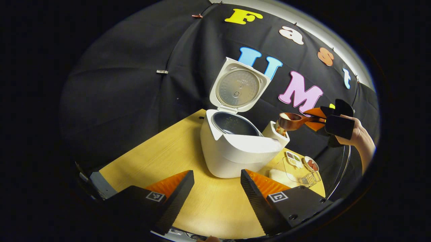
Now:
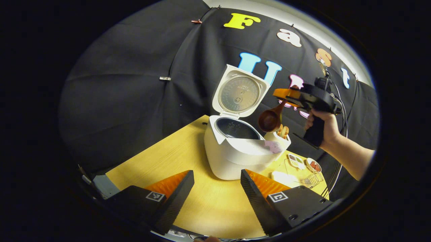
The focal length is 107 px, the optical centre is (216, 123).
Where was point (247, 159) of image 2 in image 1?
[244, 156]
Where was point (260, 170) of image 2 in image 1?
[258, 168]
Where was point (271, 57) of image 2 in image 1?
[272, 53]
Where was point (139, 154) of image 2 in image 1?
[133, 150]
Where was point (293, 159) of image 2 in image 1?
[291, 157]
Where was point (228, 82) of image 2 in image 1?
[226, 76]
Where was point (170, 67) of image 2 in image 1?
[168, 60]
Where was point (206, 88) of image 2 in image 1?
[204, 82]
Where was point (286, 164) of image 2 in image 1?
[284, 162]
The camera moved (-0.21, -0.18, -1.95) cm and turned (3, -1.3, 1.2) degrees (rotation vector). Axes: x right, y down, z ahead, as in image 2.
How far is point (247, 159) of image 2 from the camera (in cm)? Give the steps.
Same point in image 1: (244, 156)
Lens distortion: too large to triangulate
Estimated depth ≈ 26.8 cm
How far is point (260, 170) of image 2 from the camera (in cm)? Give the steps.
Same point in image 1: (258, 168)
Lens distortion: too large to triangulate
Estimated depth ≈ 33.9 cm
